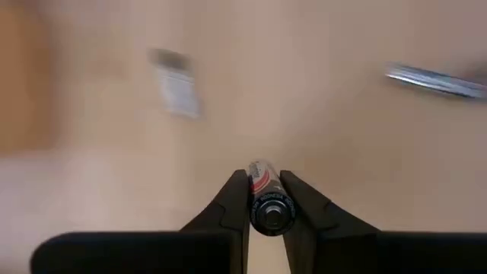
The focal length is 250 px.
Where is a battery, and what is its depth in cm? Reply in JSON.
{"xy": [272, 209], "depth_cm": 7.6}
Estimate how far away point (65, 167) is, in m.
0.19
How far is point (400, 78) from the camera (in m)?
0.13
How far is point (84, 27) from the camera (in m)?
0.18
